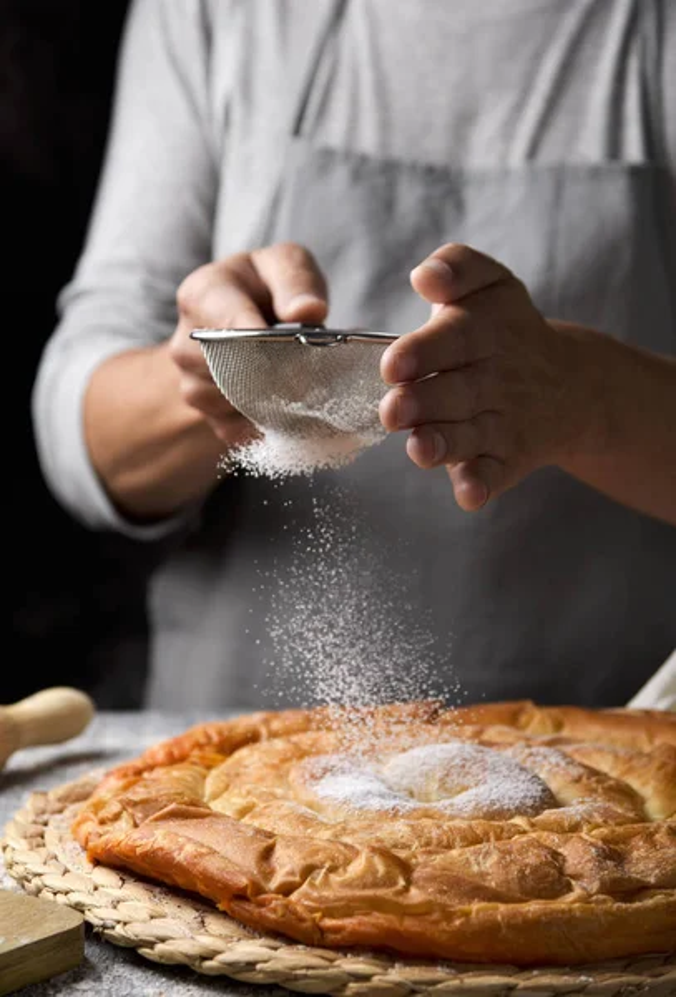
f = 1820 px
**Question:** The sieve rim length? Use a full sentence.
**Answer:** The true length of the sieve rim, not its pixel size, is 8.2 cm.

